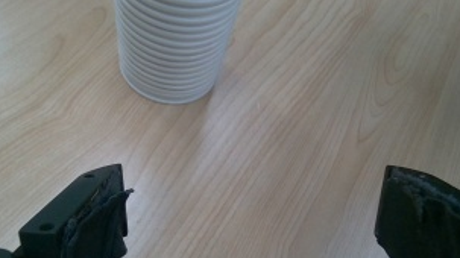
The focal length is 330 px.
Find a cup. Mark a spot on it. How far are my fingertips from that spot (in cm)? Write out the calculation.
Where the fingertips would meet: at (246, 201), depth ≈ 11.4 cm
Cup: at (175, 29), depth ≈ 17.4 cm
Ahead = object depth − fingertip depth = 17.4 − 11.4 = 6.0 cm
Right of the fingertips ≈ -3.3 cm
Down from the fingertips ≈ -8.7 cm
Distance = √(ahead² + right² + down²) = √(6.0² + (-3.3)² + (-8.7)²) = 11.1 cm
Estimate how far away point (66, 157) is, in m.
0.199
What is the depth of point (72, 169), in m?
0.197
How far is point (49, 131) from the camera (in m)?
0.204
